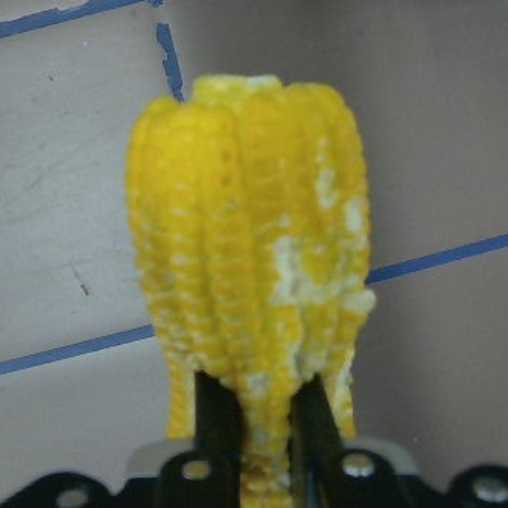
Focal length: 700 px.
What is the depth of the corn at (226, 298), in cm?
14.4
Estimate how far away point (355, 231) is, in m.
0.142
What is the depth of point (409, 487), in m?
0.114
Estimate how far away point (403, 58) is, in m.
0.484
